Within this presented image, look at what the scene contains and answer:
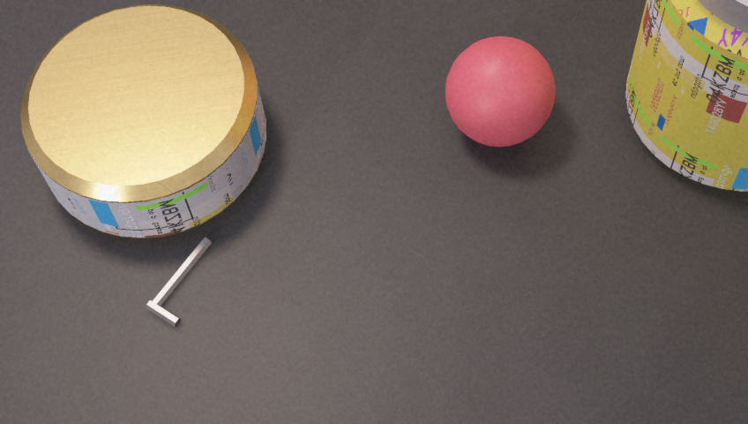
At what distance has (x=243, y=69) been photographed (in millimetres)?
415

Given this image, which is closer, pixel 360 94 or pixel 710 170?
pixel 710 170

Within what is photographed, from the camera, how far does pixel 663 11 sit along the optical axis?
37.2 centimetres

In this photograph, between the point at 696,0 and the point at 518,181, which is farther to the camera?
the point at 518,181

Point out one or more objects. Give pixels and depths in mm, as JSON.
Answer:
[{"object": "can", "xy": [145, 120], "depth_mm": 406}]

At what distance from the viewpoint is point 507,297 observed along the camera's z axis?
405 millimetres

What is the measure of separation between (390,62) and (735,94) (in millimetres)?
141

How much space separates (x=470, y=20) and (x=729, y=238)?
0.436 feet

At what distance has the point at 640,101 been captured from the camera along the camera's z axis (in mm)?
414

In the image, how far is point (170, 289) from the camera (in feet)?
1.345

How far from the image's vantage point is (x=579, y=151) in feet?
1.419

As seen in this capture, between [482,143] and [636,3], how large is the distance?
96 mm

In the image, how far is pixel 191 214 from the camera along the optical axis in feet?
1.351

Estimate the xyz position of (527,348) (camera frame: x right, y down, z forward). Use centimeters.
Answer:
(5.2, 4.6, 39.6)

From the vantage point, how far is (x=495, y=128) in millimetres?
410

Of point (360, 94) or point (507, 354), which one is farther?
point (360, 94)

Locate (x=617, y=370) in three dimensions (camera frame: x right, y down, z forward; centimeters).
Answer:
(8.2, 5.3, 39.0)

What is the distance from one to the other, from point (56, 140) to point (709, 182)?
231mm
